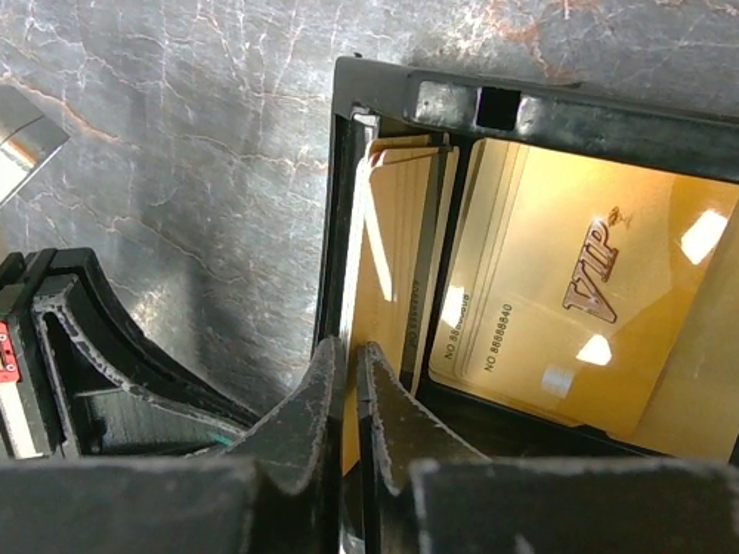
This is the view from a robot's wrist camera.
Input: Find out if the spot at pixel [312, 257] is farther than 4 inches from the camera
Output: yes
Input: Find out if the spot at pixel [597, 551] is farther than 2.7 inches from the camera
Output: no
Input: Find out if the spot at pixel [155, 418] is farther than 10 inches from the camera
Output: no
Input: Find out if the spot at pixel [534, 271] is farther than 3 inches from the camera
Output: yes
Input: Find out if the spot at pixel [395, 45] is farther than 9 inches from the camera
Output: no
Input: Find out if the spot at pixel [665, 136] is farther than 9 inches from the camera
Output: no
